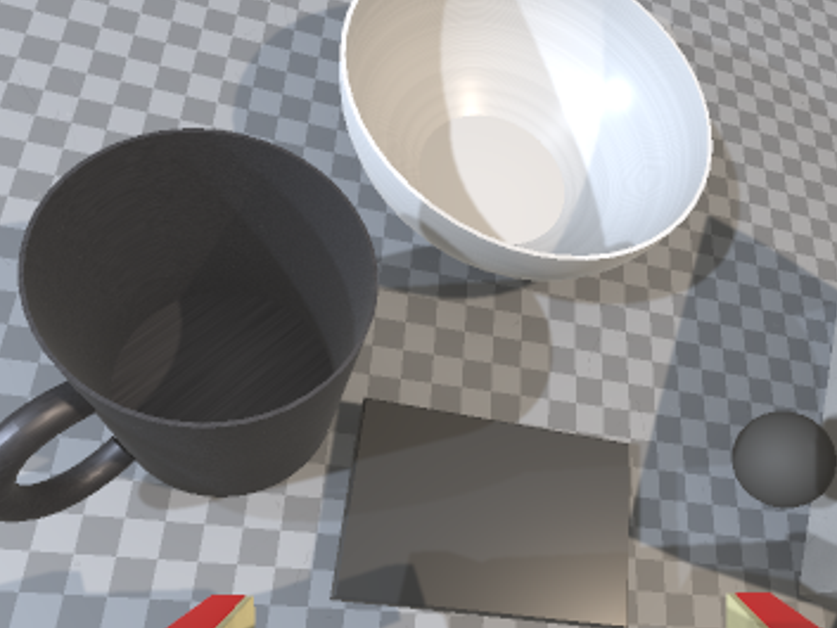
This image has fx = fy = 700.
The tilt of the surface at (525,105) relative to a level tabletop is 35 deg.
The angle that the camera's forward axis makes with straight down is 28 deg.
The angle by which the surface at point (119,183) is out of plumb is 1 deg.
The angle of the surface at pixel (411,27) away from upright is 31 deg.
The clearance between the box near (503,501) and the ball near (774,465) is 4.7cm.
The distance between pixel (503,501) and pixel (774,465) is 10.8cm.
